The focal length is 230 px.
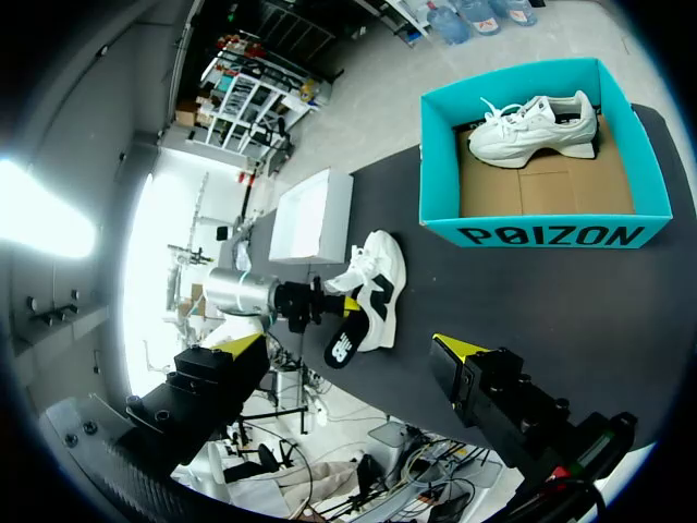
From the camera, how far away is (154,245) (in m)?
3.310

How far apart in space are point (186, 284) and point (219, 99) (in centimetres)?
353.1

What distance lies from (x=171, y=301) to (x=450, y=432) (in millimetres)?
1734

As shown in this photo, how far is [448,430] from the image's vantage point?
0.357m

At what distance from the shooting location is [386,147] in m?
1.788

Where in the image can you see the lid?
[309, 217]

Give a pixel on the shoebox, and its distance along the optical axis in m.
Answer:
(546,228), 0.219 m

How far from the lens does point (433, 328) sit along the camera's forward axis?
44.9cm

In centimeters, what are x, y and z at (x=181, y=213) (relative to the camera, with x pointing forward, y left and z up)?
(371.4, 344.2, 89.5)

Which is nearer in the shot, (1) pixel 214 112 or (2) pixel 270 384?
(2) pixel 270 384

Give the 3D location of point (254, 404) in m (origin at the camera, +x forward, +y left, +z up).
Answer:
(2.164, 1.147, -1.759)

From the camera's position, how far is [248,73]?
7.129 ft

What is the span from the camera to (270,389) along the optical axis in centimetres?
185.0

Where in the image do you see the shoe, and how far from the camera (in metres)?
(376,286), 0.499 metres

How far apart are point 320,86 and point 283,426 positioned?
4.761m

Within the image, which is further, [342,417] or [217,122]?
[217,122]

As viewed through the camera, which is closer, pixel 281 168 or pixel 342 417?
pixel 342 417

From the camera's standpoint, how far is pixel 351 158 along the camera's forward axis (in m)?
2.139

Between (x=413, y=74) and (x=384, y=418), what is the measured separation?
291.6 cm

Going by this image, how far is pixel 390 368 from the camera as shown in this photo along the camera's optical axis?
50.9cm
